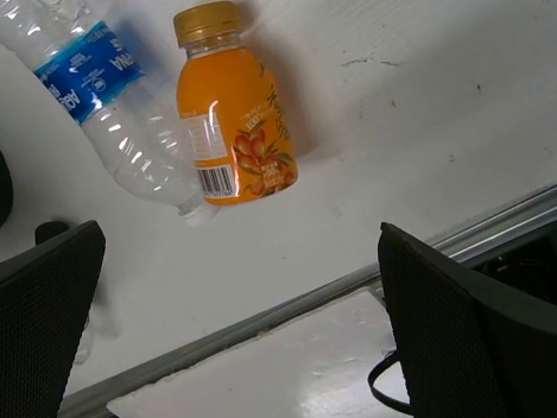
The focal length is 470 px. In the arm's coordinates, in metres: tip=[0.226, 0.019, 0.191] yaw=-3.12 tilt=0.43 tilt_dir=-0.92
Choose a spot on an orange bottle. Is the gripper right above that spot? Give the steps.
Orange bottle: pixel (233, 128)
Where the gripper would land: (324, 63)
Gap right in the image ≈ -0.040 m
Gap up in the image ≈ -0.022 m
Image right, in the arm's axes = (cos(yaw), sin(yaw)) = (cos(-3.12), sin(-3.12)) = (-1.000, -0.022)
Image up, in the arm's axes = (-sin(yaw), cos(yaw)) = (0.022, -1.000)
Move = gap right × image right + gap up × image up = -0.040 × (-1.000, -0.022) + (-0.022) × (0.022, -1.000) = (0.040, 0.023) m
New position = tip + move = (0.226, 0.019) + (0.040, 0.023) = (0.266, 0.042) m
Distance to move = √(0.040² + 0.023²) = 0.046 m
Lined up (within 0.02 m)? 0.046 ≥ 0.02, so no
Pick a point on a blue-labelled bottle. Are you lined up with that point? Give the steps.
Blue-labelled bottle: pixel (81, 75)
Where the gripper would land: (324, 63)
Gap right in the image ≈ -0.138 m
Gap up in the image ≈ -0.001 m
Image right, in the arm's axes = (cos(yaw), sin(yaw)) = (cos(-3.12), sin(-3.12)) = (-1.000, -0.022)
Image up, in the arm's axes = (-sin(yaw), cos(yaw)) = (0.022, -1.000)
Move = gap right × image right + gap up × image up = -0.138 × (-1.000, -0.022) + (-0.001) × (0.022, -1.000) = (0.138, 0.004) m
New position = tip + move = (0.226, 0.019) + (0.138, 0.004) = (0.364, 0.023) m
Distance to move = √(0.138² + 0.004²) = 0.138 m
Lined up (within 0.02 m)? 0.138 ≥ 0.02, so no
